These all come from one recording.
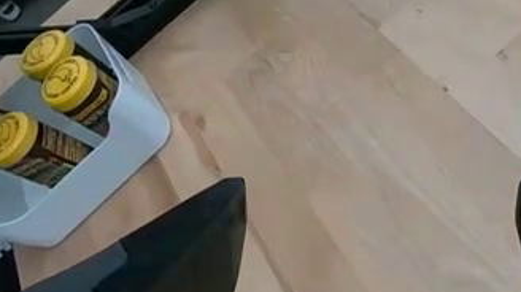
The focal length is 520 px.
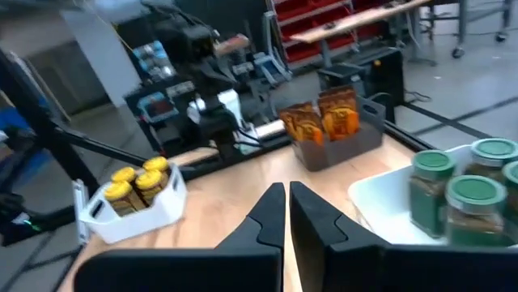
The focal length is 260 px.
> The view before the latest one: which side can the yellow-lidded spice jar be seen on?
Left
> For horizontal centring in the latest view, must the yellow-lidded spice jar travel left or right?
Right
